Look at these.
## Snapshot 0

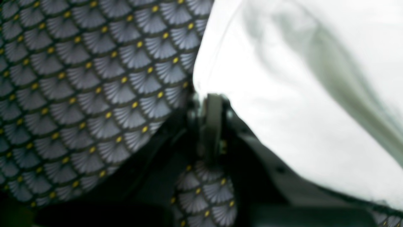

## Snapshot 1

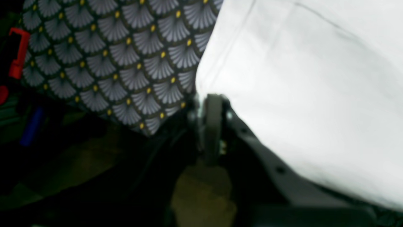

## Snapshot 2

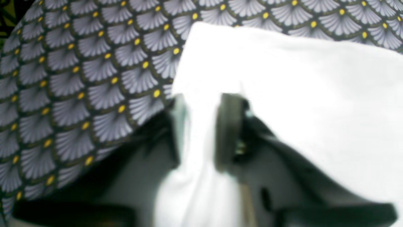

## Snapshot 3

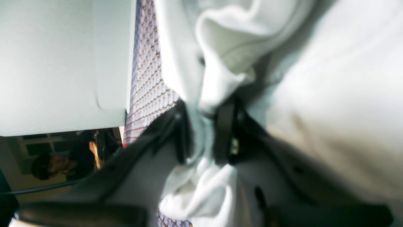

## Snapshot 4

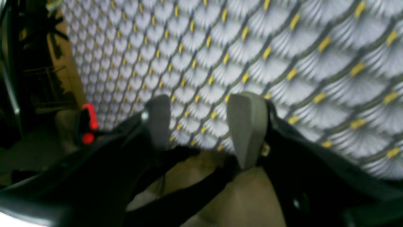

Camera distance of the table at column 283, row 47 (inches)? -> 5.4 inches
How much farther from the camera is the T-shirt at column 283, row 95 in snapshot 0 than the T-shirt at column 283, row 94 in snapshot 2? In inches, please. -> 1.9 inches
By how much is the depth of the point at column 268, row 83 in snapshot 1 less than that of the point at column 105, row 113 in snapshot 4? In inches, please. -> 8.2 inches
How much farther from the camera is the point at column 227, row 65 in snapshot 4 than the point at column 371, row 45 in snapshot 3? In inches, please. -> 4.2 inches
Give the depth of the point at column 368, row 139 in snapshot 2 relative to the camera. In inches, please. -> 4.2 inches
